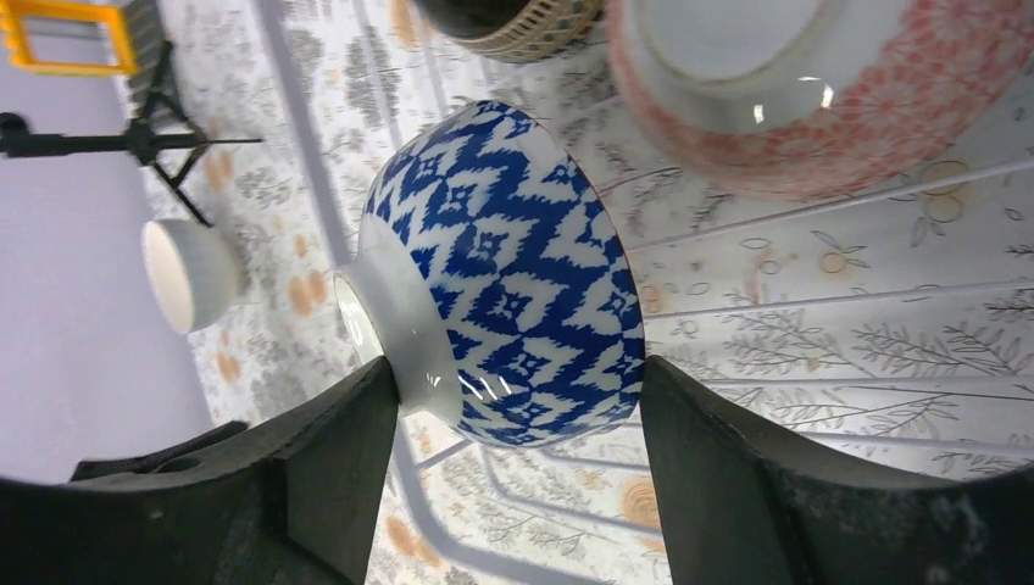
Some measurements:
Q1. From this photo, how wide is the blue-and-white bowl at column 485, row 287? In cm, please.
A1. 6

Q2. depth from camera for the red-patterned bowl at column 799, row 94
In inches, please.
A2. 5

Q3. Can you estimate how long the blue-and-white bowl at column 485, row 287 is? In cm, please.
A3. 9

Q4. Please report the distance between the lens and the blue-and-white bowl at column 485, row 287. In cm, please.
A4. 11

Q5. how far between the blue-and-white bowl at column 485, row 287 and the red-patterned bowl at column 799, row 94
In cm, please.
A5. 9

